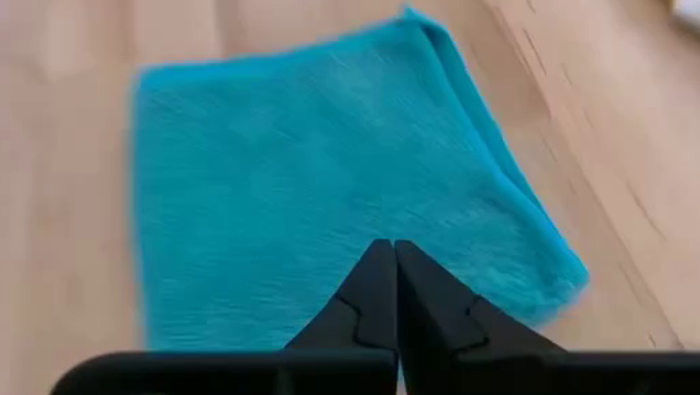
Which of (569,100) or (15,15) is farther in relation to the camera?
(15,15)

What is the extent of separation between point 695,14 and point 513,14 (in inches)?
3.17

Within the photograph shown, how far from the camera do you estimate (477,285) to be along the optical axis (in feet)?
0.527

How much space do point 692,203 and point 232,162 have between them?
0.188 meters

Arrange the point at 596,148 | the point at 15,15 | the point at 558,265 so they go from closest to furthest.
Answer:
the point at 558,265, the point at 596,148, the point at 15,15

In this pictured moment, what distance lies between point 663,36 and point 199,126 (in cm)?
22.6

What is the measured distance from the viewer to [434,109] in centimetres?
19.2

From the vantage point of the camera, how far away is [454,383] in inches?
2.43

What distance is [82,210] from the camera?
19.0cm

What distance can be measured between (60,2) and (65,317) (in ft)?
0.605

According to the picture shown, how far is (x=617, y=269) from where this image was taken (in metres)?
0.163

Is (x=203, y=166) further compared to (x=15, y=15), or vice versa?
(x=15, y=15)

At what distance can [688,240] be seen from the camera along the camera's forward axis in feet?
0.546

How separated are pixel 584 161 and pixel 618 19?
89 mm

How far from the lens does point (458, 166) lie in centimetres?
18.2

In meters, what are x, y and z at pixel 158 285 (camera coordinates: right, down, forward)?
(-0.073, 0.034, 0.172)

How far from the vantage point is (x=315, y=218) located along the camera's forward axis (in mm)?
178

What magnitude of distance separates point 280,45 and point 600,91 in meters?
0.154

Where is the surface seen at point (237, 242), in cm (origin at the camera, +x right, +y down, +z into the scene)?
(-4.4, 1.7, 17.6)

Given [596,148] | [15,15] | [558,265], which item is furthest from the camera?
[15,15]

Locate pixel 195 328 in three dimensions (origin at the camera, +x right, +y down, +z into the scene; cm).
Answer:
(-5.6, 4.7, 16.3)

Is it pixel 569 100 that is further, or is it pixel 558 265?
pixel 569 100

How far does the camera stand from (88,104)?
21.5 cm
